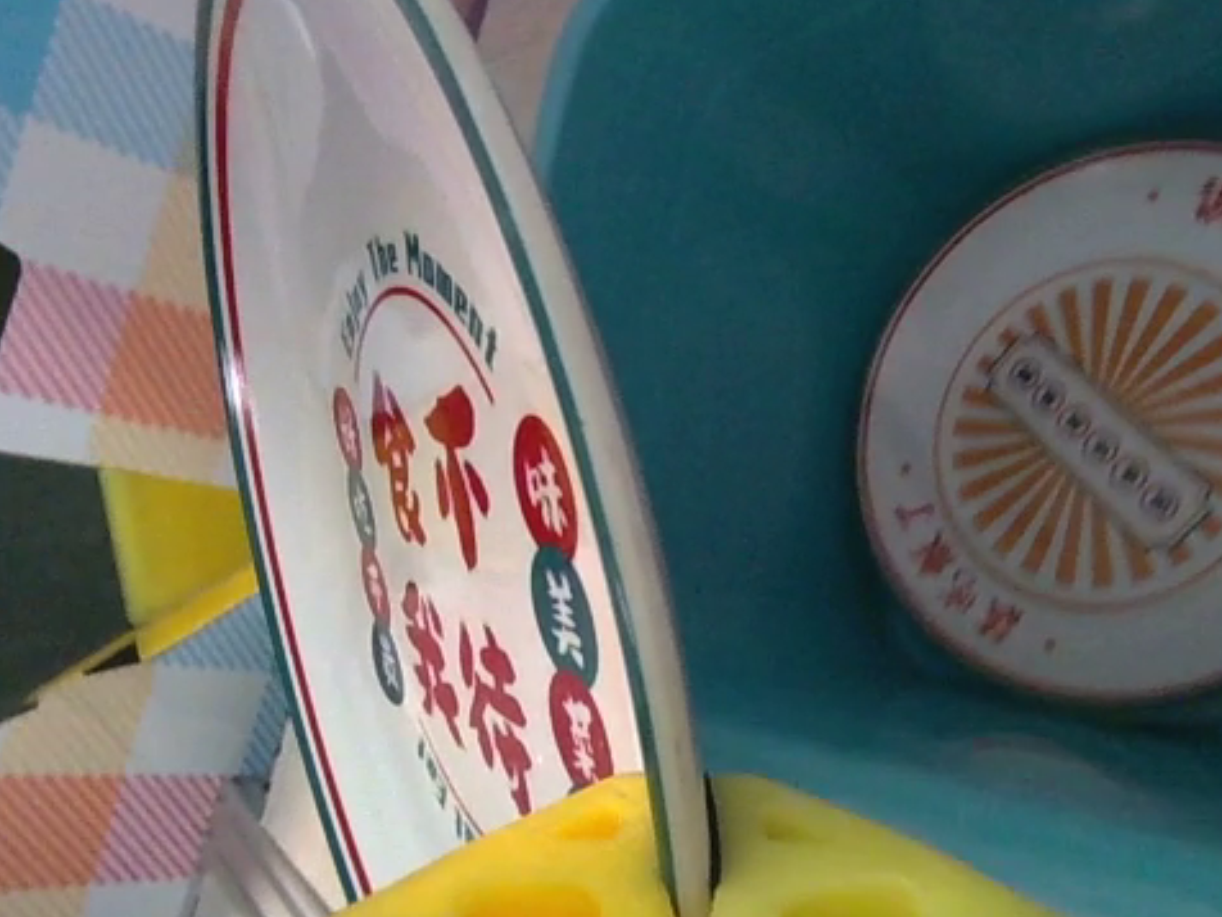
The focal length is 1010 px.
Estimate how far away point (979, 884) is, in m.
0.07
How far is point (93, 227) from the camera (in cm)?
67.1
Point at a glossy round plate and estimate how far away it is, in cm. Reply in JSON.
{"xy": [1151, 409], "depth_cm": 30.0}
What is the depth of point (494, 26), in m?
0.75
